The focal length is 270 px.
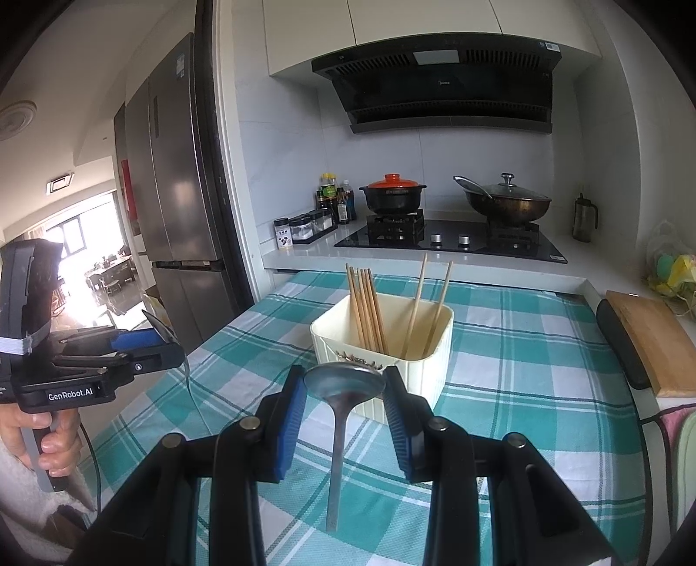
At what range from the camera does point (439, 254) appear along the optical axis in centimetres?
71.6

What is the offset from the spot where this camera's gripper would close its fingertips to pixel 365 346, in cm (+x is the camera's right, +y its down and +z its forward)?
(3.1, 2.9, 25.2)

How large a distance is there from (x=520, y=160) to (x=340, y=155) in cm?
86.1

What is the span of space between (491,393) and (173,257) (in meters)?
1.403

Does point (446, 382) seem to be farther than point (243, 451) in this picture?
Yes

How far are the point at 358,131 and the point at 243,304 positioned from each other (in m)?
0.906

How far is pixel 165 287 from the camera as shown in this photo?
135.4cm

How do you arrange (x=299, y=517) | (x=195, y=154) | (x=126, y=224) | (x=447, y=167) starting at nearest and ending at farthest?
1. (x=299, y=517)
2. (x=195, y=154)
3. (x=447, y=167)
4. (x=126, y=224)

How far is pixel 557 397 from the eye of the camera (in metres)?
0.289

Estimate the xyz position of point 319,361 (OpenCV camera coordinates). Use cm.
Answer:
(-3.2, 8.0, 34.5)

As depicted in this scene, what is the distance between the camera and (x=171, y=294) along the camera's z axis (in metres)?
1.340

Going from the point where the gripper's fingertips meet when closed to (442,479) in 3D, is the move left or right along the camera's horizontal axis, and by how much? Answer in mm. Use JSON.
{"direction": "right", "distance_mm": 24}

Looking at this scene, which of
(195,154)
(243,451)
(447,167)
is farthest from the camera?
(447,167)

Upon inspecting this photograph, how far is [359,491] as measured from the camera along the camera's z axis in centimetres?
24.7

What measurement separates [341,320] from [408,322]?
97 mm

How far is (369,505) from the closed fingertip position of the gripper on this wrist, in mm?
213

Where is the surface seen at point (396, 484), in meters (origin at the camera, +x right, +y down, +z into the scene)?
(0.061, 0.209, 0.248)

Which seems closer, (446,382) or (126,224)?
(446,382)

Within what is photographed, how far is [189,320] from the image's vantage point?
135.1 cm

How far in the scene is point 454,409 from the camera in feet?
1.083

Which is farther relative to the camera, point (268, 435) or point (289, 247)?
point (289, 247)

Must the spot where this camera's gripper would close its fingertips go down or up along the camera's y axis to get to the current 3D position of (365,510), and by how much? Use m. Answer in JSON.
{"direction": "down", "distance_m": 0.190}

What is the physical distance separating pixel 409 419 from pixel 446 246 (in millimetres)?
763

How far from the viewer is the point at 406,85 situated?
76.6 centimetres

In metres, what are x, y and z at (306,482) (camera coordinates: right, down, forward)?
(-0.044, 0.216, 0.263)

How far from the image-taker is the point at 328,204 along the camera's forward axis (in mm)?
1185

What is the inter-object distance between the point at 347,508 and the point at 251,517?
0.844 feet
